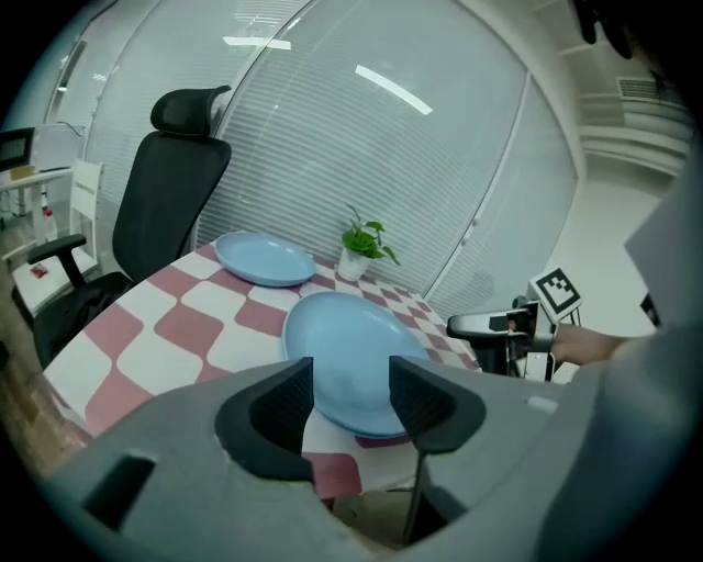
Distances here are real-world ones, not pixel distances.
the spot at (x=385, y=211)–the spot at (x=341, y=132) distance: 330 mm
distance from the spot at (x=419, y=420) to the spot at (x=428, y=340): 394 mm
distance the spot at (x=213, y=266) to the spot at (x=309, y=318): 239 mm
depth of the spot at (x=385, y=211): 611 mm
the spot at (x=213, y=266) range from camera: 287 mm
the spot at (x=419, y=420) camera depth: 73 mm
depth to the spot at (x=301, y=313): 255 mm
